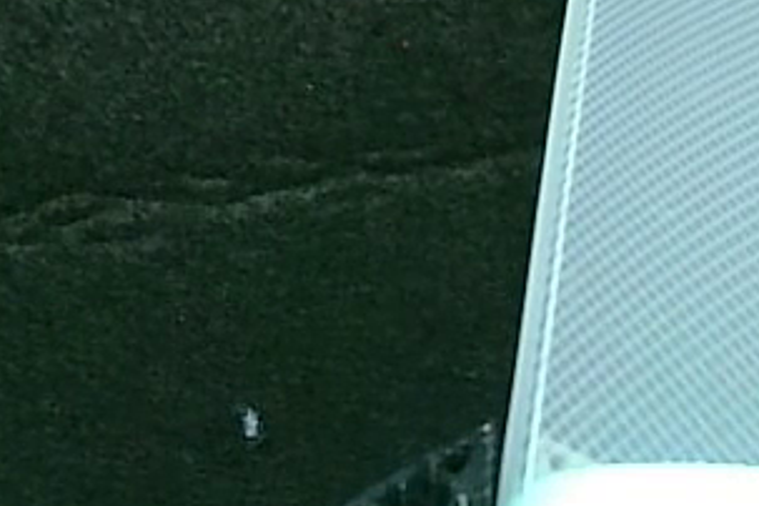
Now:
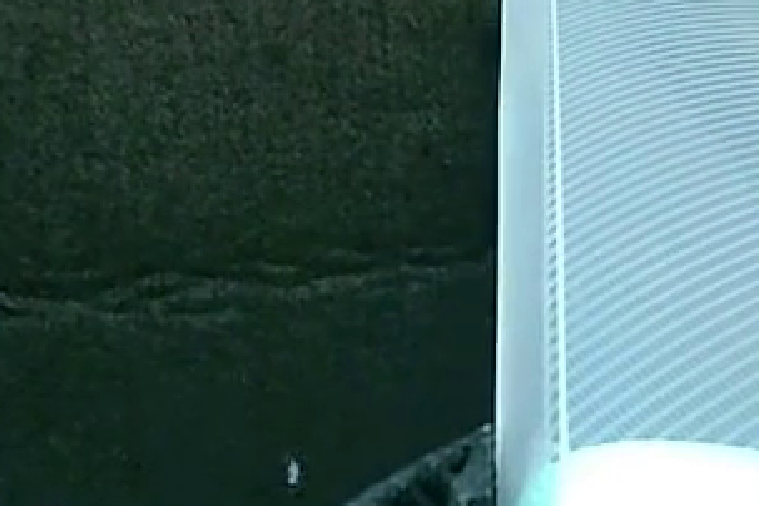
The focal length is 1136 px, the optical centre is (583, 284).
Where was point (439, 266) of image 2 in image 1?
[403, 174]
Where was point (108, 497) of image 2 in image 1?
[44, 452]
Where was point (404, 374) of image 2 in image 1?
[372, 306]
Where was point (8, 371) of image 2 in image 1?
out of view
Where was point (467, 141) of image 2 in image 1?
[429, 15]
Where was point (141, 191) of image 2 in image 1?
[29, 95]
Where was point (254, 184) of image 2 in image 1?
[167, 80]
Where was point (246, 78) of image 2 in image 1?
out of view
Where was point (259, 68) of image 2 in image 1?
out of view
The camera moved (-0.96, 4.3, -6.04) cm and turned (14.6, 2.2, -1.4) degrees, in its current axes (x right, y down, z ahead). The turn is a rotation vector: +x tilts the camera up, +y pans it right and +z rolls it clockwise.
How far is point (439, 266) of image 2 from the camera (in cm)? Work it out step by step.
Same point in image 1: (403, 174)
Lens distortion: small
Without the rotation = (403, 174) rotated by (-14.6, -2.2, 1.4) degrees = (355, 461)
Shift in y = 461 - 266 = 195 px
Pixels from centre = 461 - 284 = 177 px
Depth = (focal length * move down - pixels from centre * move ahead) / shift = (1136 * 4.3 - 177 * (-6.04)) / 195 = (4884.8 - (-1069.08)) / 195 = 5953.88 / 195 = 30.5 cm
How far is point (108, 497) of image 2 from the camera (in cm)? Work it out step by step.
Same point in image 1: (44, 452)
Lens distortion: small
Without the rotation = (44, 452) rotated by (-14.6, -2.2, 1.4) degrees = (-61, 758)
Shift in y = 758 - 497 = 261 px
Pixels from centre = 758 - 284 = 474 px
Depth = (focal length * move down - pixels from centre * move ahead) / shift = (1136 * 4.3 - 474 * (-6.04)) / 261 = (4884.8 - (-2862.96)) / 261 = 7747.76 / 261 = 29.7 cm
